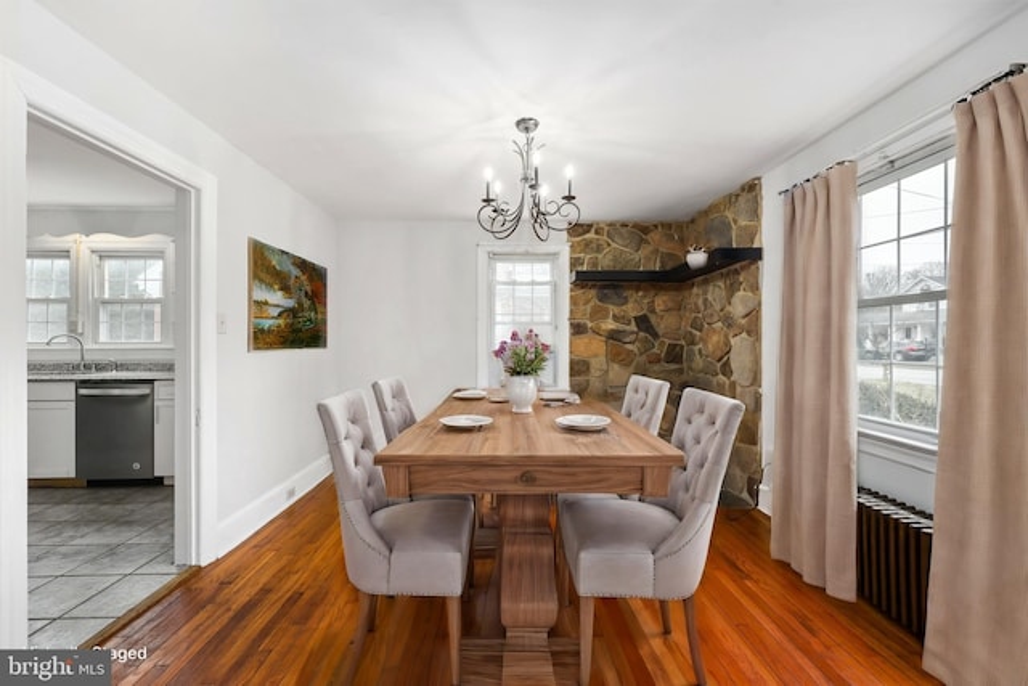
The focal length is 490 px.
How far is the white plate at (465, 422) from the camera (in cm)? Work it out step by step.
Edge pixels: (439, 422), (492, 422)
Physical size ~ 22.1 cm
Size in the image = 492 - 439 = 53 px
Distance = focal length * physical size / size in the image = 490 * 22.1 / 53 = 204.3 cm
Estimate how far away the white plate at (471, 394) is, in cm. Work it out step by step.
Edge pixels: (451, 394), (487, 394)
Physical size ~ 22.1 cm
Size in the image = 487 - 451 = 36 px
Distance = focal length * physical size / size in the image = 490 * 22.1 / 36 = 300.8 cm
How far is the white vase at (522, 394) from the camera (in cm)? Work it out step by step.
Edge pixels: (522, 375), (522, 414)
Physical size ~ 18.9 cm
Size in the image = 414 - 375 = 39 px
Distance = focal length * physical size / size in the image = 490 * 18.9 / 39 = 237.5 cm
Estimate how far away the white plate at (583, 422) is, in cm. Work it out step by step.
Edge pixels: (555, 422), (611, 422)
Physical size ~ 23.2 cm
Size in the image = 611 - 555 = 56 px
Distance = focal length * physical size / size in the image = 490 * 23.2 / 56 = 203.0 cm
